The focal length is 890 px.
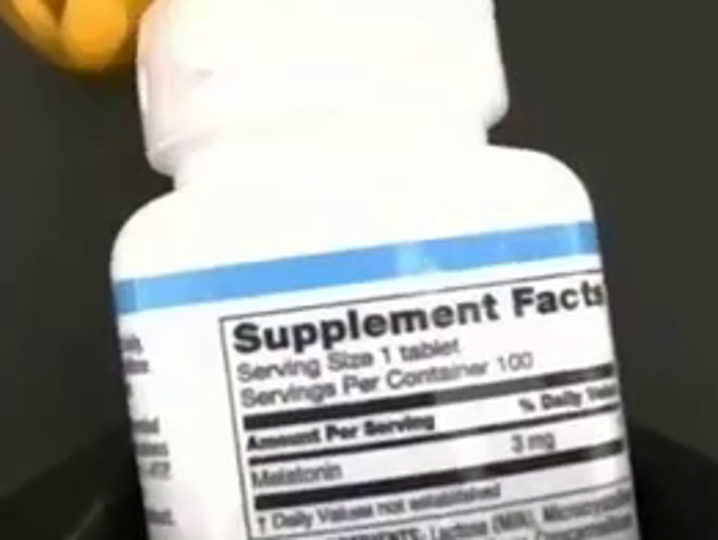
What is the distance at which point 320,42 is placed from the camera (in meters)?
0.084

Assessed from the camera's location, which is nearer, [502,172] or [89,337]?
[502,172]

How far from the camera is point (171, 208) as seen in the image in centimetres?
8.5

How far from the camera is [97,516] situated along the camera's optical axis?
0.076m

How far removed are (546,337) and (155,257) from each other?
37 mm

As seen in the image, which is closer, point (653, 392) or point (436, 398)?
point (436, 398)

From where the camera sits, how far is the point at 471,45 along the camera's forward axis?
0.295ft

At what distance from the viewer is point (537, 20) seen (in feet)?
0.430

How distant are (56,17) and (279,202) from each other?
0.133 feet

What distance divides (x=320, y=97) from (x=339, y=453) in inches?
1.28

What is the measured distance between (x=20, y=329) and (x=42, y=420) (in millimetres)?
13

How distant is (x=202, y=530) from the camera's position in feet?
0.259

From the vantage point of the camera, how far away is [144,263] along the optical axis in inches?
3.30

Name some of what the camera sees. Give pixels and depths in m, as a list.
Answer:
- white bottle (361, 406): 0.078 m

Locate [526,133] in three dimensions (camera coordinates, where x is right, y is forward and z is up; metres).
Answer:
(0.024, 0.130, 0.019)

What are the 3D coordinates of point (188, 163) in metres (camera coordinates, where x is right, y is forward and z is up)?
(-0.017, 0.089, 0.011)

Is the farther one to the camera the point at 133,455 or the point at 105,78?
the point at 105,78

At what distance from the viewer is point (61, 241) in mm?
125
